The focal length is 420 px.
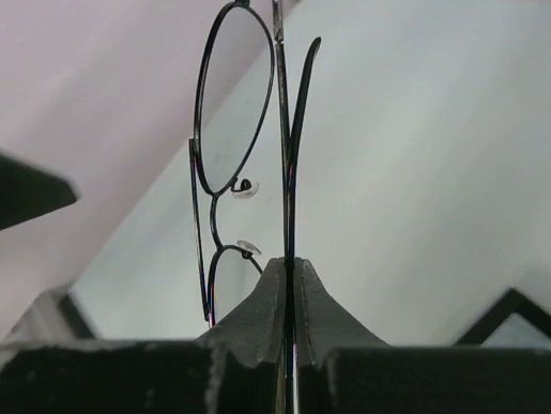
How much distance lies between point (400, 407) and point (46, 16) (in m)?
0.706

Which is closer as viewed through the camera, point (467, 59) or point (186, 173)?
point (467, 59)

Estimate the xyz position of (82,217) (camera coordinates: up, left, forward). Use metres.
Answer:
(-0.019, 0.331, 0.733)

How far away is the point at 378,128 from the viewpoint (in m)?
0.542

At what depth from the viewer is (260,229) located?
0.560 m

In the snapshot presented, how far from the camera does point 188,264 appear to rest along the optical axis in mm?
597

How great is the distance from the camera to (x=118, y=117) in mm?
706

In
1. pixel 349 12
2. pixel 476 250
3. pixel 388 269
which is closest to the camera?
pixel 476 250

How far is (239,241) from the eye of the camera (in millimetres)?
570

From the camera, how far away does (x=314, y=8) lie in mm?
744

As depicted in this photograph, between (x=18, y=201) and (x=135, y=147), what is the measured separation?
53.5cm

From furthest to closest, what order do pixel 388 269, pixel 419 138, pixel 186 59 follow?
pixel 186 59, pixel 419 138, pixel 388 269

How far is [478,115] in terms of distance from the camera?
477 millimetres

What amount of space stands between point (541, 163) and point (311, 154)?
27.8 cm

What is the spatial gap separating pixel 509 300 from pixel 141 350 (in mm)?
381

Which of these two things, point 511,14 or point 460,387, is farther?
point 511,14

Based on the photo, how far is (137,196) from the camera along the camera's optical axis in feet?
2.561

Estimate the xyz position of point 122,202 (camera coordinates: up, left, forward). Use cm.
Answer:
(0.7, 27.6, 76.7)

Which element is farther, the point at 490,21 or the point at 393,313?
the point at 490,21

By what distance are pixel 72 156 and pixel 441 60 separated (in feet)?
1.879

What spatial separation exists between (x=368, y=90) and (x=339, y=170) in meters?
0.132

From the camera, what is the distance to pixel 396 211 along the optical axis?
1.552 feet

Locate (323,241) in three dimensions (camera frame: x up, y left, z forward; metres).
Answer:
(-0.041, -0.058, 0.503)
